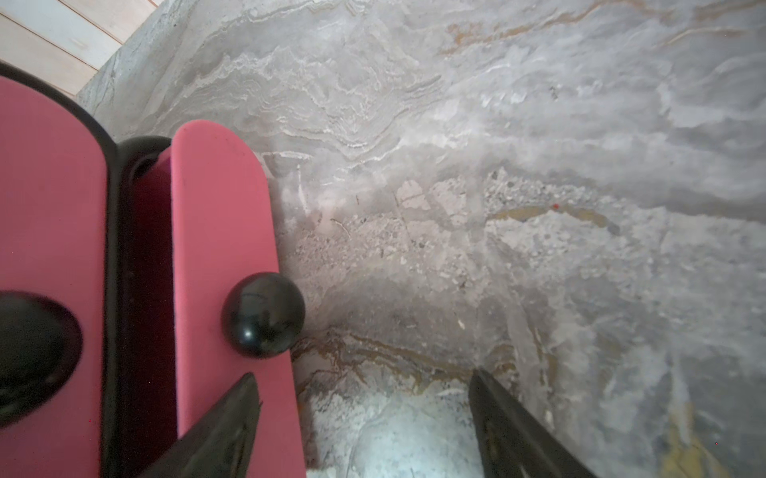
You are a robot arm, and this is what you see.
Operator: What about the drawer at pixel (224, 208), within 40 mm of the jaw tips? Write 1 for yes and 0 for no.
Robot: 0
